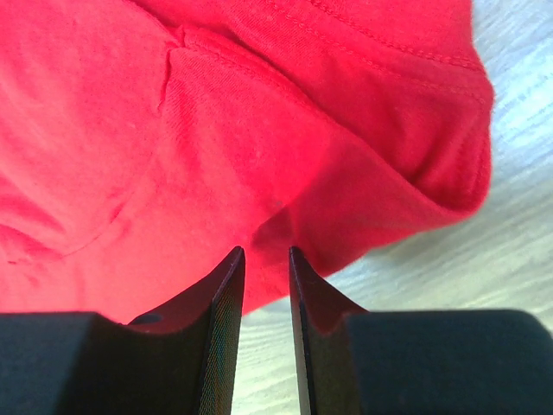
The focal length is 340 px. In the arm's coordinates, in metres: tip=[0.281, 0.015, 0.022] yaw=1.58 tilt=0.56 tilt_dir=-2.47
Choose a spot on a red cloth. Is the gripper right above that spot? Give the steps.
Red cloth: at (175, 133)
Going straight down, the gripper lands at: (271, 246)
Gap right in the image ~ -0.042 m
Gap up in the image ~ 0.049 m
Image right, in the arm's axes = (cos(yaw), sin(yaw)) = (cos(1.58), sin(1.58)) = (-0.009, 1.000)
Image up, in the arm's axes = (-sin(yaw), cos(yaw)) = (-1.000, -0.009)
Move = gap right * image right + gap up * image up = -0.042 * (-0.009, 1.000) + 0.049 * (-1.000, -0.009) = (-0.049, -0.042) m
New position = tip + move = (0.281, 0.015) + (-0.049, -0.042) = (0.232, -0.027) m
Distance to move = sqrt((-0.049)**2 + (-0.042)**2) = 0.065 m
Lined up (within 0.02 m)? 0.065 >= 0.02, so no
